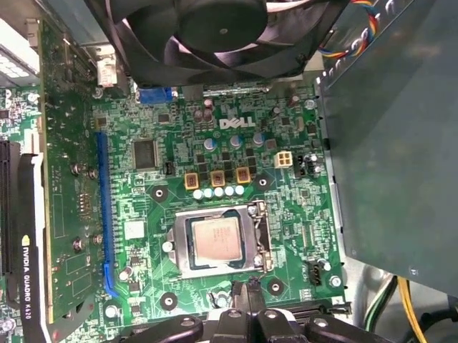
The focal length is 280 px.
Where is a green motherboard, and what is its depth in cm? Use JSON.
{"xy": [201, 173], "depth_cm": 20.6}
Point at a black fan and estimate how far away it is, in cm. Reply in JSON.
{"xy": [148, 43], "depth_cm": 13.2}
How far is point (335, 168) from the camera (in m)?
0.22
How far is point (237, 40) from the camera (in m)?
0.12
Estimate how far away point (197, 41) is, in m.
0.12
